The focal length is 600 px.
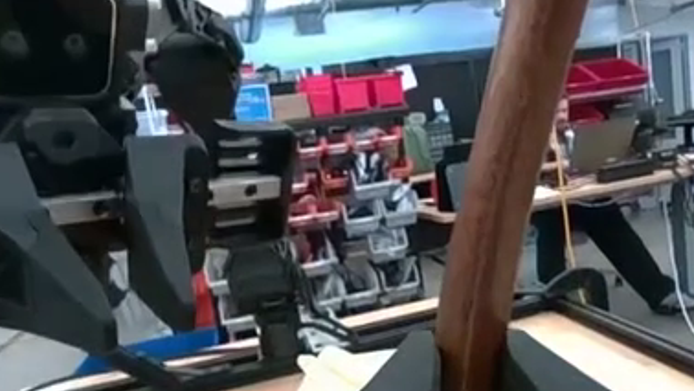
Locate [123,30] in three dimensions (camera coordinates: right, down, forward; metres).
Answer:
(-0.083, -0.061, 0.237)

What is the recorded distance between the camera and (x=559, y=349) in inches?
25.25

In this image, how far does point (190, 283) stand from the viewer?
18.4 cm

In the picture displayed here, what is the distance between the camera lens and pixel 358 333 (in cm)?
77.5

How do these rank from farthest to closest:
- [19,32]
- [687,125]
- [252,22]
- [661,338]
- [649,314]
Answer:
[252,22] > [687,125] > [649,314] > [661,338] > [19,32]

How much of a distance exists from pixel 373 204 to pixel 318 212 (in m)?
0.207

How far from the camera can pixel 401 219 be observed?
222.6 centimetres

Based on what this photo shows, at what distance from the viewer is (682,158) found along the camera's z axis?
2605 mm

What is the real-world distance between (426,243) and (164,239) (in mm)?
2207

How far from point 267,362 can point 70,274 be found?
57.5 cm

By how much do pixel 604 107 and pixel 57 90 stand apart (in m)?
4.372

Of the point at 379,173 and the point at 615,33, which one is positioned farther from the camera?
the point at 615,33

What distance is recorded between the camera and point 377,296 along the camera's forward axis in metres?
2.267

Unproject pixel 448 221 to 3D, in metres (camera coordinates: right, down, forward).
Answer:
(0.392, 0.099, 2.241)

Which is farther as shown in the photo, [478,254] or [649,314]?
[649,314]

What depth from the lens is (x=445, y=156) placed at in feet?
7.542

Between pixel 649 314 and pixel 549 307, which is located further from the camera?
pixel 649 314

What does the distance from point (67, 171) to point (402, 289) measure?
212.8 centimetres

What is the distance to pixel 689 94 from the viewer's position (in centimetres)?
465.9

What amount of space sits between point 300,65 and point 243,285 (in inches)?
160.32

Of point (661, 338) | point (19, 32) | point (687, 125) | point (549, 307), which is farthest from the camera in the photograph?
point (687, 125)

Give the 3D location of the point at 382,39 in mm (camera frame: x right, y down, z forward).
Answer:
(290, -1192, 4696)

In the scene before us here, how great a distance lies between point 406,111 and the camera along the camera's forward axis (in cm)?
229.8
